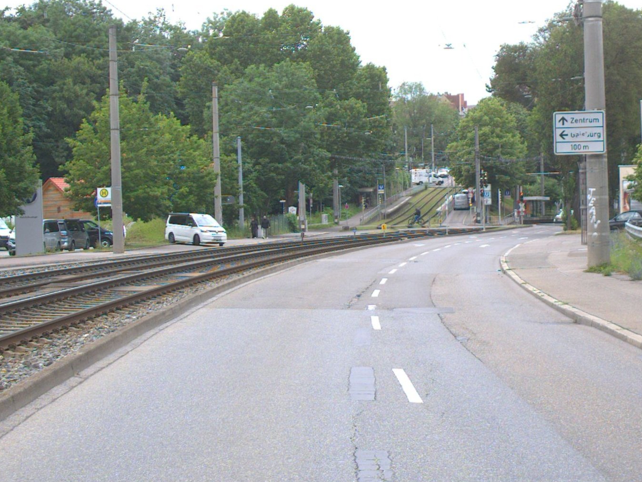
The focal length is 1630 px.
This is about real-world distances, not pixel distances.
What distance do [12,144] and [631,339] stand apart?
5465cm

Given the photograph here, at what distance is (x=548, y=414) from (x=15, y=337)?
1030cm

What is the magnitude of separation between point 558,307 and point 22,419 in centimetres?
1828

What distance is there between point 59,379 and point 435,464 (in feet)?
15.4

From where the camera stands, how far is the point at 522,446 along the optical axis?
11.0 m

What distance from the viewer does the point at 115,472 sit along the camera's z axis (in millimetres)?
9600

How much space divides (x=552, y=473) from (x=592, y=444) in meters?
1.26

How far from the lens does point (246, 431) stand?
454 inches

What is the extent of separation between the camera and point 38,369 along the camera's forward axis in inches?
610

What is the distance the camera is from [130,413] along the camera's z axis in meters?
12.5

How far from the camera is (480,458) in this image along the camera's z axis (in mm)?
10383

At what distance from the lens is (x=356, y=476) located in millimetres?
9572

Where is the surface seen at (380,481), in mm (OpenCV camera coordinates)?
(343, 1371, 9363)

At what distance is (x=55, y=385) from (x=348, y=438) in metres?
3.35

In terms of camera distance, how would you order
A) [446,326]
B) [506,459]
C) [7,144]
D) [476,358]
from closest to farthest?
[506,459], [476,358], [446,326], [7,144]

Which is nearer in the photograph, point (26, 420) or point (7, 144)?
point (26, 420)

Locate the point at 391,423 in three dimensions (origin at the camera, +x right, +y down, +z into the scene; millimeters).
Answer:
(524, 1345, 12140)

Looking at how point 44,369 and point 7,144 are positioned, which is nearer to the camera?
point 44,369

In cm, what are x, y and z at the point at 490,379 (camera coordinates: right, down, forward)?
(164, 134, 1588)

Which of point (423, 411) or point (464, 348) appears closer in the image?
point (423, 411)

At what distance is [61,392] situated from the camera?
13.9 metres

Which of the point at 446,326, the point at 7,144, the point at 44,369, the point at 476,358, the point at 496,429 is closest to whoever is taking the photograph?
the point at 496,429

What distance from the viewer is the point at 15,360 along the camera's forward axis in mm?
17710
